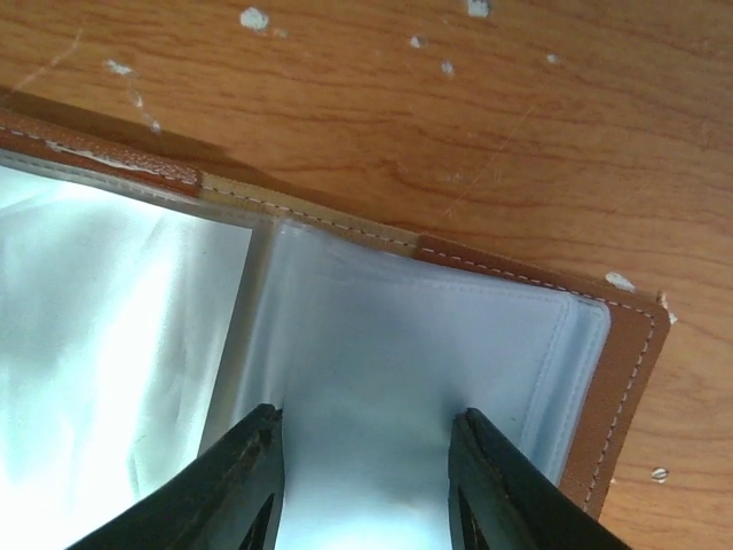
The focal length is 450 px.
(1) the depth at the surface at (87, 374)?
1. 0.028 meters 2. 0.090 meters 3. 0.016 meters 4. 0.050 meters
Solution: 2
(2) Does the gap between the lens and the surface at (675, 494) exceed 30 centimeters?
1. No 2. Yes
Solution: 1
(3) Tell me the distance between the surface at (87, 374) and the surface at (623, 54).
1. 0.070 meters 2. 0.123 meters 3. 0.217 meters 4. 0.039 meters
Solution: 2
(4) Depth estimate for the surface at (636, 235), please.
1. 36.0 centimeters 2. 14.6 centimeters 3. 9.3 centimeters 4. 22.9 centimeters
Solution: 3
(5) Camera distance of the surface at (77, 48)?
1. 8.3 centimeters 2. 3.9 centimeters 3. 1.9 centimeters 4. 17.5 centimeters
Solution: 1
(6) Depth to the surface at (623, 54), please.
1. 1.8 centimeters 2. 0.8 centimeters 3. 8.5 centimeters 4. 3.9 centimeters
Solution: 3
